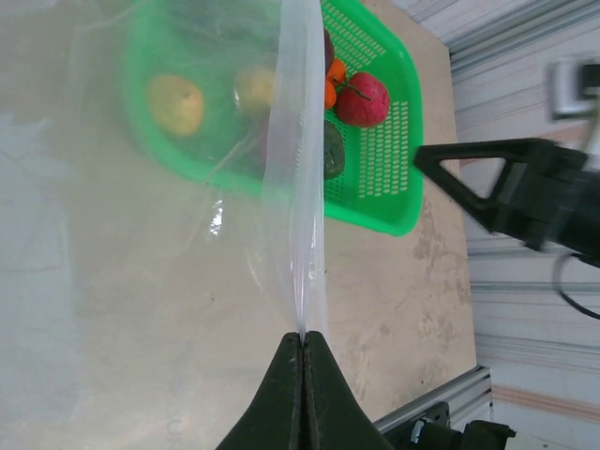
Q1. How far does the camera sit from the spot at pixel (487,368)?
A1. The spot at pixel (487,368) sits about 79.3 cm away.

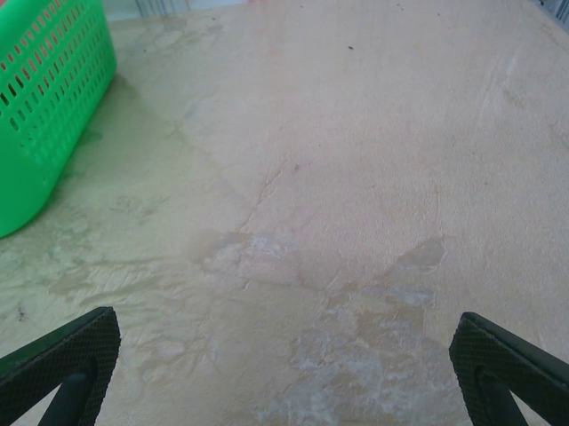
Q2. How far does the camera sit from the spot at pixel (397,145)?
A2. The spot at pixel (397,145) sits about 21.5 cm away.

